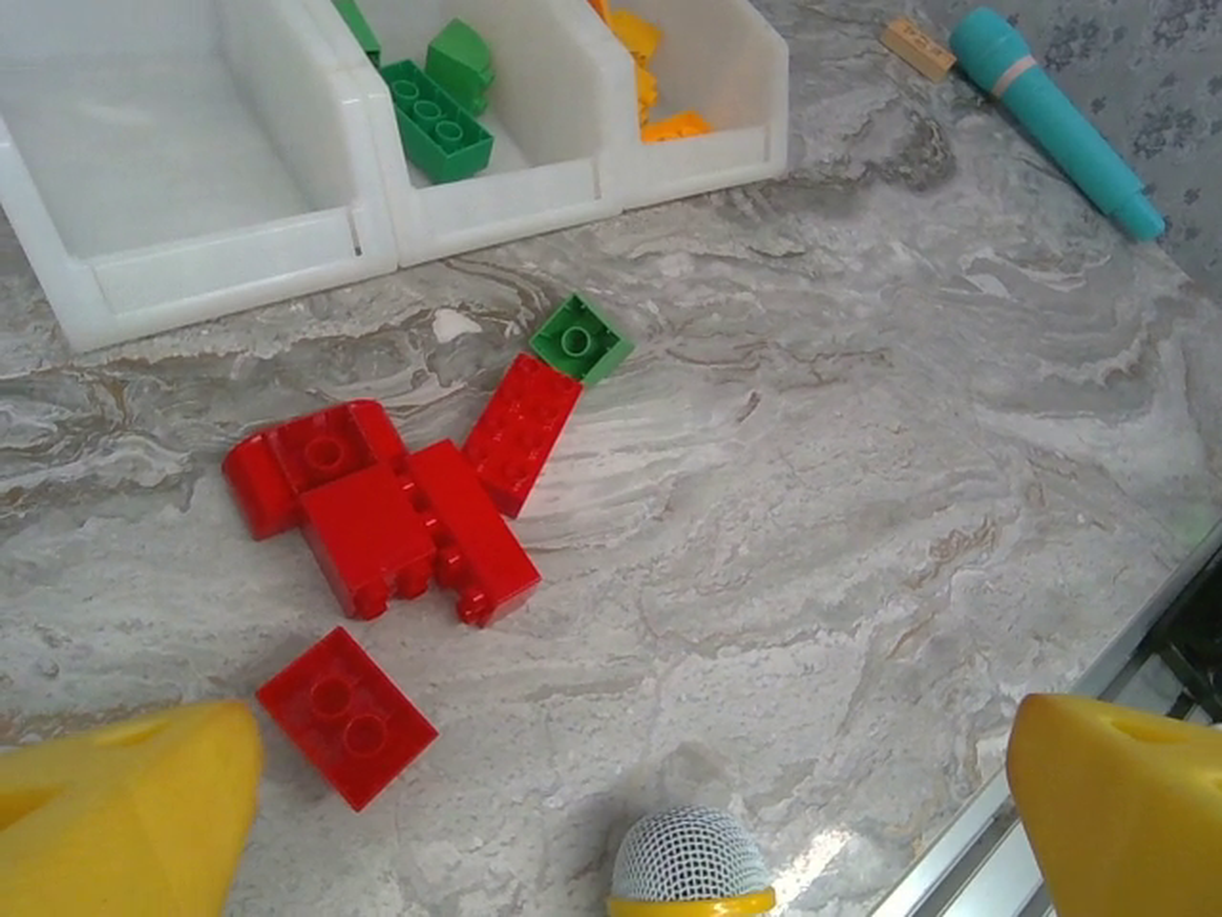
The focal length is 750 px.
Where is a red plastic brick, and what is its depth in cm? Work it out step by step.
Pixel: (337, 705)
Edges: (296, 661), (398, 774)
Apparent size = √((398 − 296)² + (774 − 661)²) = 152 px
Physical size ≈ 4.8 cm
Distance = focal length × physical size / apparent size = 750 × 4.8 / 152 = 23.7 cm
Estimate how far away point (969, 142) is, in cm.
58.6
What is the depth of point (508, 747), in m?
0.26
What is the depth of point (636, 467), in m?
0.34
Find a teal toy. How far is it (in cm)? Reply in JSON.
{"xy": [990, 48], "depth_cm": 60.8}
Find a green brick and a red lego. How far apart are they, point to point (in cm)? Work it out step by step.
Green brick: pixel (579, 342), depth ≈ 34.1 cm
Red lego: pixel (485, 564), depth ≈ 25.9 cm
Gap across the image ≈ 9.3 cm
Depth gap = 34.1 − 25.9 = 8.2 cm
Total distance = √(gap across the image² + depth gap²) = √(9.3² + 8.2²) = 12.4 cm
